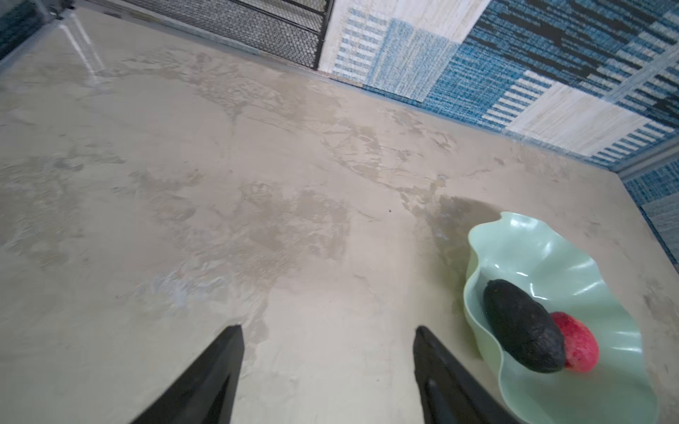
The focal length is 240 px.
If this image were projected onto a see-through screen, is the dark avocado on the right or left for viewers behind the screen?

Left.

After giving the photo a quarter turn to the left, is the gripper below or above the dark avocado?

Below.

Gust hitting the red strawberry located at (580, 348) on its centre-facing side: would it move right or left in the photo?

Right.

